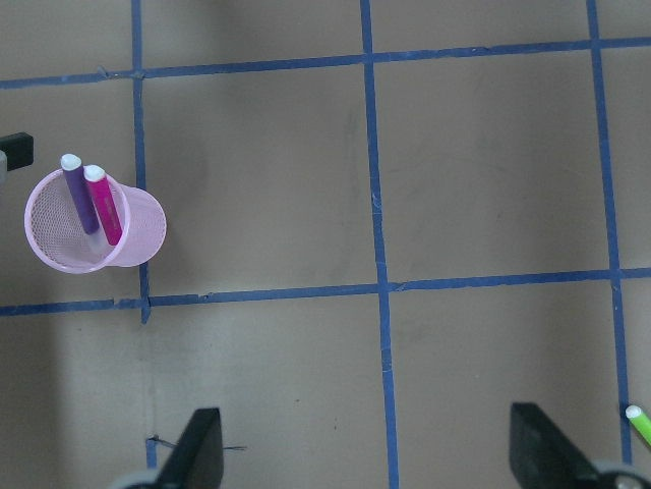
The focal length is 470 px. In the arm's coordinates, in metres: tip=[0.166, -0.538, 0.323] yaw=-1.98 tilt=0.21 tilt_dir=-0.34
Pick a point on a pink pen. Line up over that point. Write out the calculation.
Pink pen: pixel (94, 173)
Spot straight below the gripper: (346, 330)
Gap right in the picture ≈ -0.201 m
Gap up in the picture ≈ 0.140 m
Picture right, in the arm's axes = (cos(yaw), sin(yaw)) = (cos(-1.98), sin(-1.98)) = (-0.398, -0.917)
Picture up, in the arm's axes = (-sin(yaw), cos(yaw)) = (0.917, -0.398)
Move = gap right × picture right + gap up × picture up = -0.201 × (-0.398, -0.917) + 0.140 × (0.917, -0.398) = (0.208, 0.129) m
Target = tip + move = (0.166, -0.538) + (0.208, 0.129) = (0.374, -0.409) m
Length of the move = √(0.208² + 0.129²) = 0.245 m
Already lined up (within 0.02 m)? 0.245 ≥ 0.02, so no
